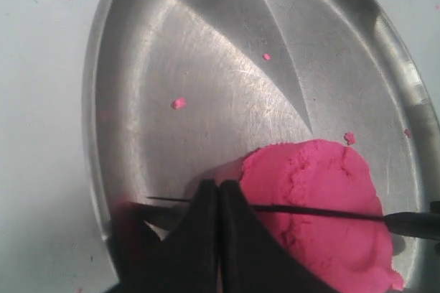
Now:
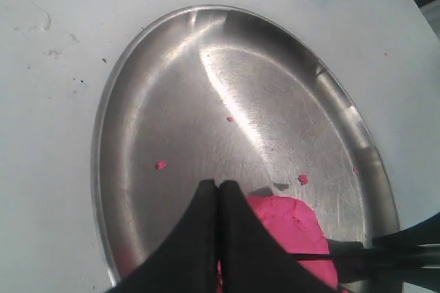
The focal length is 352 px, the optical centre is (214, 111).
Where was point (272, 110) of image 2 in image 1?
[316, 53]
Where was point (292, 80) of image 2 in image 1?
[340, 20]
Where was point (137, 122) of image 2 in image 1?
[150, 46]
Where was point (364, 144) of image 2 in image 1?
[419, 101]
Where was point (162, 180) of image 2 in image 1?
[180, 122]
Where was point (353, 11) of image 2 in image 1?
out of view
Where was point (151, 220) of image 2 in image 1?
[164, 170]
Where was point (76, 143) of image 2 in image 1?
[68, 64]
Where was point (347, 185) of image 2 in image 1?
[398, 150]
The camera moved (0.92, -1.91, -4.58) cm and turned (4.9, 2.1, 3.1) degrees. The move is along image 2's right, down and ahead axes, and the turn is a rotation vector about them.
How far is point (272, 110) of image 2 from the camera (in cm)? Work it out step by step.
Same point in image 1: (316, 53)
Lens distortion: small
Corrected for the turn = (316, 53) rotated by (-4.9, -2.1, -3.1) degrees = (299, 79)
Parallax in y = 79 - 110 = -31 px
Pixels from centre = 79 - 111 = -32 px
Depth = (focal length * move down - pixels from centre * move ahead) / parallax = (352 * (-1.91) - (-32) * (-4.58)) / (-31) = (-672.32 - 146.56) / (-31) = -818.88 / (-31) = 26.4 cm
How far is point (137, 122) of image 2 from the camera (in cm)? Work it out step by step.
Same point in image 1: (150, 46)
Lens distortion: small
Corrected for the turn = (150, 46) rotated by (-4.9, -2.1, -3.1) degrees = (135, 80)
Parallax in y = 80 - 122 = -42 px
Pixels from centre = 80 - 111 = -31 px
Depth = (focal length * move down - pixels from centre * move ahead) / parallax = (352 * (-1.91) - (-31) * (-4.58)) / (-42) = (-672.32 - 141.98) / (-42) = -814.3 / (-42) = 19.4 cm
